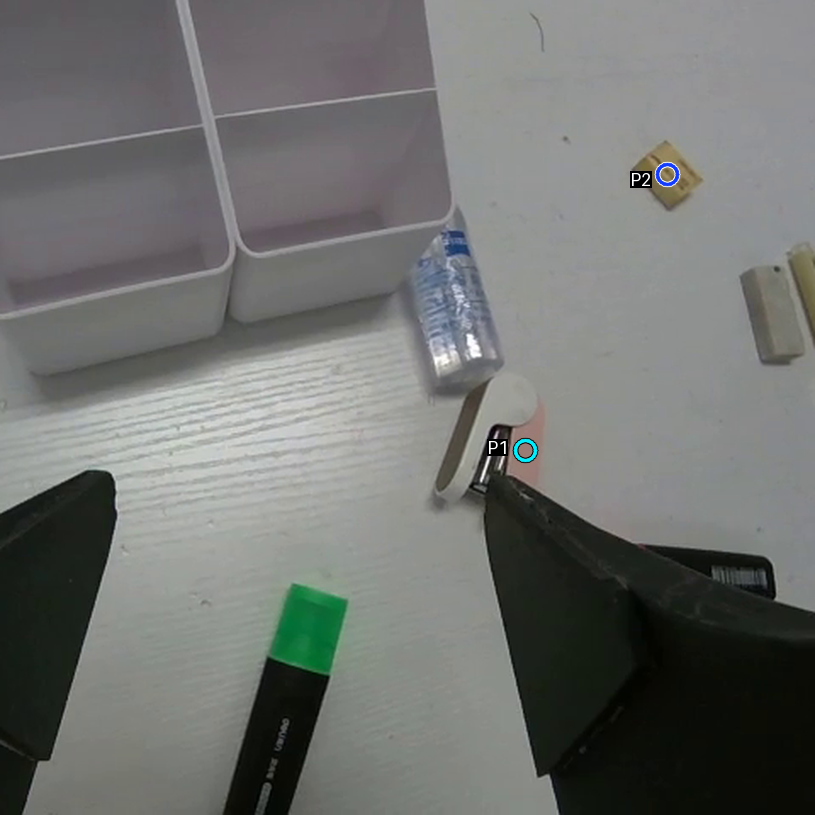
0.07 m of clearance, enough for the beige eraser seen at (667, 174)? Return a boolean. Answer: True
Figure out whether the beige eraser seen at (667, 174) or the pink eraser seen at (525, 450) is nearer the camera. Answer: The pink eraser.
